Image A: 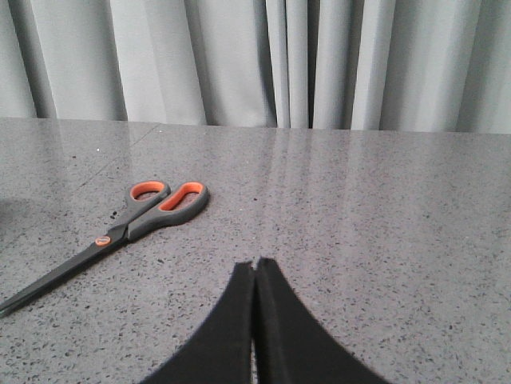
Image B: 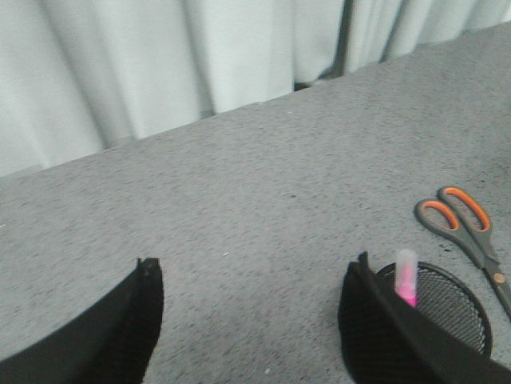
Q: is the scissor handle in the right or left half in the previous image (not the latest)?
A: Left
